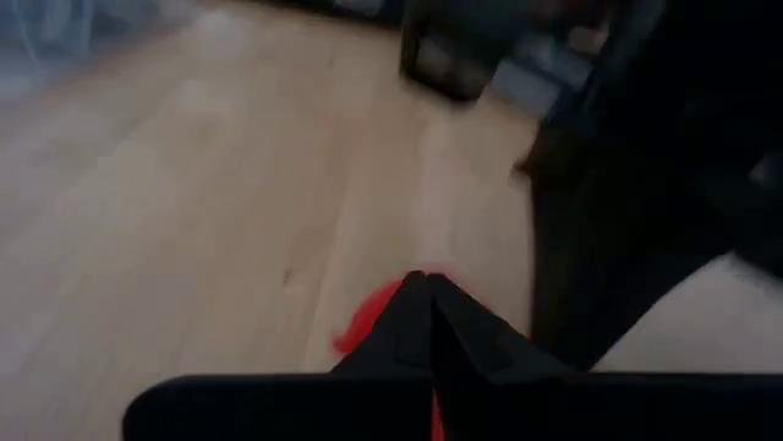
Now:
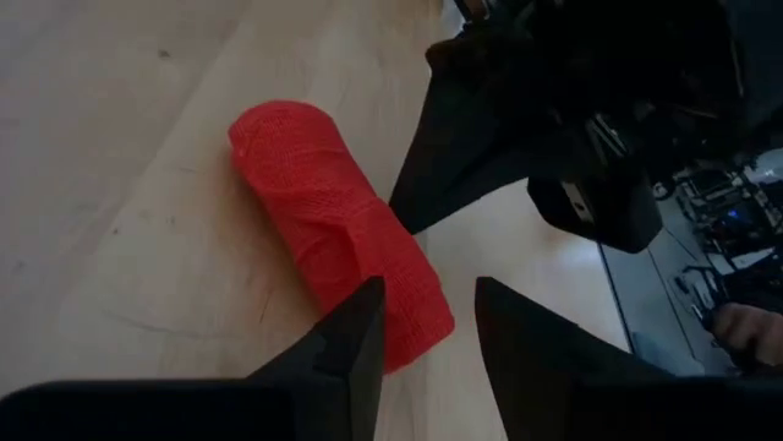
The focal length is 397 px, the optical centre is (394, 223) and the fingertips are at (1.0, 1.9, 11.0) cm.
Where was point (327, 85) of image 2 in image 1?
[435, 230]
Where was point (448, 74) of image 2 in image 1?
[541, 184]
